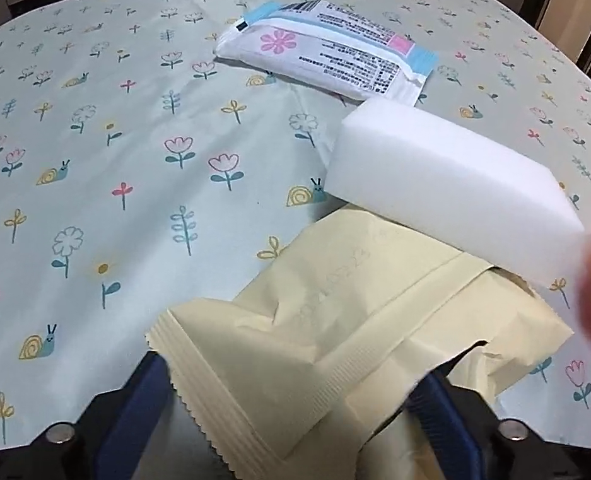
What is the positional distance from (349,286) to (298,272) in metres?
0.02

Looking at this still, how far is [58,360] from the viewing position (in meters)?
0.13

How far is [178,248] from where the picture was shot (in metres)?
0.16

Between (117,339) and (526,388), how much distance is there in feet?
0.54

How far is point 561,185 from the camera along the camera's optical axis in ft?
0.65

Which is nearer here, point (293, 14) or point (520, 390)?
point (520, 390)

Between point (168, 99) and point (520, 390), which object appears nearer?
point (520, 390)

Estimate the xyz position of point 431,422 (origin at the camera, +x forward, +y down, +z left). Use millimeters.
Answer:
(89, 47, -36)

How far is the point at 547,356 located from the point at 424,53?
20.6 centimetres

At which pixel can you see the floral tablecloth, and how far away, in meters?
(31, 193), 0.172 meters

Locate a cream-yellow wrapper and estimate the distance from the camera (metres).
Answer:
[346,344], 0.105 metres

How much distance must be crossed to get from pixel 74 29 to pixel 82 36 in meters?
0.03

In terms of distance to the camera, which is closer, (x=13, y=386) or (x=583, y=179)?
(x=13, y=386)

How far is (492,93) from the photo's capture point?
24.6 cm

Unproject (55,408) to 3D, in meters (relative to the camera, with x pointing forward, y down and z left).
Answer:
(0.116, 0.063, 0.090)

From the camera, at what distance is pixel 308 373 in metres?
0.10

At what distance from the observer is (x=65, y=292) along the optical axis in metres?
0.14

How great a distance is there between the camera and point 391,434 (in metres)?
0.10

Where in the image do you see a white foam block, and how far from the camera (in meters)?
[447,183], 0.125 meters

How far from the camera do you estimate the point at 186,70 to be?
23.3 centimetres
